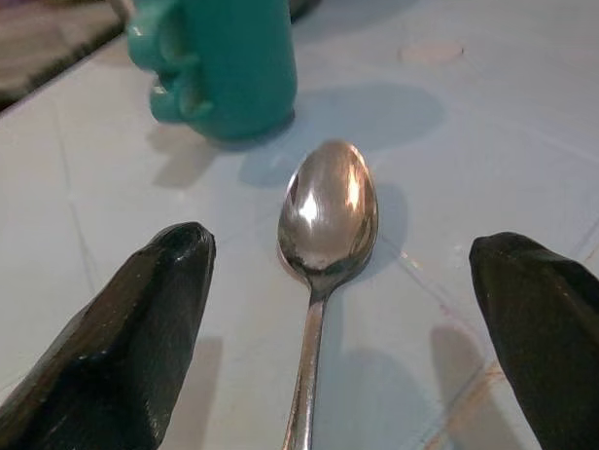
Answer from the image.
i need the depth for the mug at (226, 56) approximately 17.5 centimetres
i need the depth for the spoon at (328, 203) approximately 14.5 centimetres
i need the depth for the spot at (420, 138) approximately 20.2 centimetres
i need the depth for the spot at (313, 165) approximately 15.6 centimetres
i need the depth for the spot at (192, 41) approximately 16.8 centimetres
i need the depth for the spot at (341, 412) approximately 10.9 centimetres
